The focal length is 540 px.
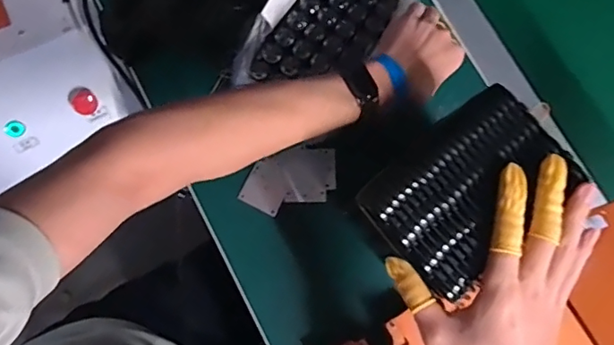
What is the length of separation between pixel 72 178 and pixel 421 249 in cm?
24.7

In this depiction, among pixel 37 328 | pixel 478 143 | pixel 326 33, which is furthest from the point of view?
pixel 37 328

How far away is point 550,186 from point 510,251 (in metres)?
0.055

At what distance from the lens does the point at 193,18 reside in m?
0.588

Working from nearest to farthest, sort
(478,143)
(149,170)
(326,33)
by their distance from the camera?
(149,170) < (478,143) < (326,33)

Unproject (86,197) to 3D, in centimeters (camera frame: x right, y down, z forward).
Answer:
(-14.3, 1.5, 34.3)

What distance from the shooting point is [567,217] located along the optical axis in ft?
1.307

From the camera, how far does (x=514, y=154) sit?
41.1cm

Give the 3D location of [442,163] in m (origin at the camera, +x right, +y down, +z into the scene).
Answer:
(0.099, -0.009, 0.408)

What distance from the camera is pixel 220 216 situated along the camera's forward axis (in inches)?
22.27

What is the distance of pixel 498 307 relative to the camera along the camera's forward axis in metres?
0.375

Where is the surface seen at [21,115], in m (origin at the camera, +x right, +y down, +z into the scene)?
(-0.341, -0.068, 0.620)

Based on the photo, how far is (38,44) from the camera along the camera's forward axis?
59.6 centimetres

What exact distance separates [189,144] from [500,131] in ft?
0.767

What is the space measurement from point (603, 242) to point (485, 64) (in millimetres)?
229

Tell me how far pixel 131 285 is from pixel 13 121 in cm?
25.0

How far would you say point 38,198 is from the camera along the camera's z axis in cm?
33.3

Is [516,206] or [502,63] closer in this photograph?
[516,206]

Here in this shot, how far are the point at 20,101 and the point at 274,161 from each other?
31.3cm

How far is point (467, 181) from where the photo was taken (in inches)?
16.03

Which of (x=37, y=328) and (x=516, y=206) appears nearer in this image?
(x=516, y=206)

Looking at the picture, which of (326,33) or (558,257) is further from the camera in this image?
(326,33)

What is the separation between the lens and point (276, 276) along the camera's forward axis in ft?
1.883
